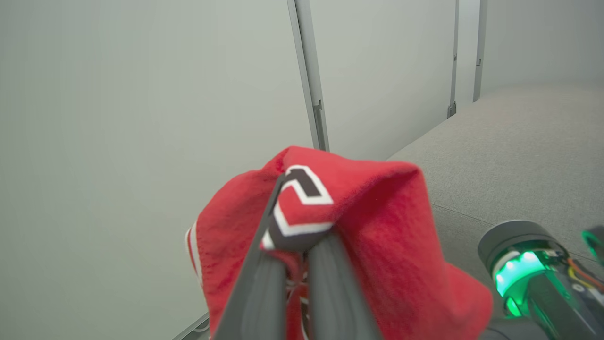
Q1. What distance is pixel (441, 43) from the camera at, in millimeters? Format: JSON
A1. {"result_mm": 1199}

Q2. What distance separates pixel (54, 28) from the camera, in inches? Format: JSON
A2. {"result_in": 13.4}

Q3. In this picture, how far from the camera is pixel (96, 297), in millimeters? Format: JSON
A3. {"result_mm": 447}

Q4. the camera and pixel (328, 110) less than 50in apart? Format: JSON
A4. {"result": true}

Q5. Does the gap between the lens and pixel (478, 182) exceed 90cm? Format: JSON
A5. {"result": false}

